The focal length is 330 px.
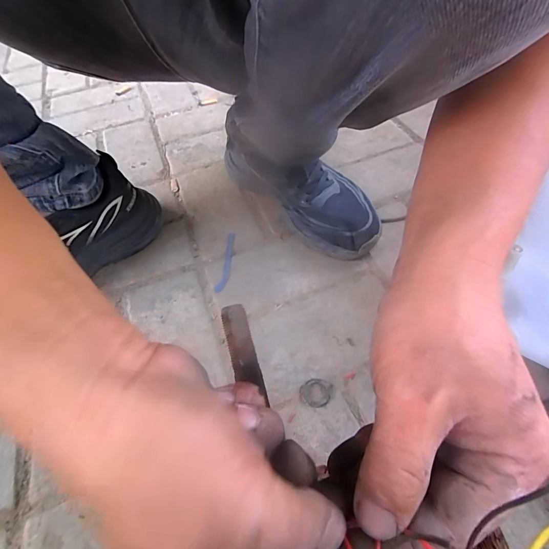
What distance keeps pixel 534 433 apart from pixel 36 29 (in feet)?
1.435

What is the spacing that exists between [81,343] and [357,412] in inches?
10.46

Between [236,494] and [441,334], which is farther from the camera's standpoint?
[441,334]

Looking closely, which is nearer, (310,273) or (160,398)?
(160,398)

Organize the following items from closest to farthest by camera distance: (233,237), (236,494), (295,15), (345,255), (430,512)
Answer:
(236,494)
(430,512)
(295,15)
(345,255)
(233,237)

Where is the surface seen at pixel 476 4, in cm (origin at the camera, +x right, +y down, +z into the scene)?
(7.0, -9.4, 11.6)

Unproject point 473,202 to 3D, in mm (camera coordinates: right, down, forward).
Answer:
(98, -35, 163)

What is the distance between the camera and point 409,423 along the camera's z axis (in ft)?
0.386

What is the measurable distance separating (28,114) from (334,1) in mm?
318

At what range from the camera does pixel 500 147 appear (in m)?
0.179

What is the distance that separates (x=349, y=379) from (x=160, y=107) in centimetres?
64.8

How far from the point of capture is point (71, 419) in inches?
3.80

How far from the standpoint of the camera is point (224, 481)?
0.099 m

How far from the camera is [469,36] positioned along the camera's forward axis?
0.131 m

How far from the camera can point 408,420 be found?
0.118 metres

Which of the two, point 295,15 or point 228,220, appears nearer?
point 295,15

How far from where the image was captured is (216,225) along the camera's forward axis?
46.9 centimetres

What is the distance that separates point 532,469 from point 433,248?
3.50 inches

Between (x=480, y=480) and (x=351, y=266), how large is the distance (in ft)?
0.997

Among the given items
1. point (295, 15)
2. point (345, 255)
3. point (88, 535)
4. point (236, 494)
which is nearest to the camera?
point (236, 494)

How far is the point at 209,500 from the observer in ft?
0.312

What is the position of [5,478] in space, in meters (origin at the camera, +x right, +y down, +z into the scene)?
(-0.237, 0.180, 0.294)

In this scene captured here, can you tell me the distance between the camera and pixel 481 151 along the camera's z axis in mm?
181
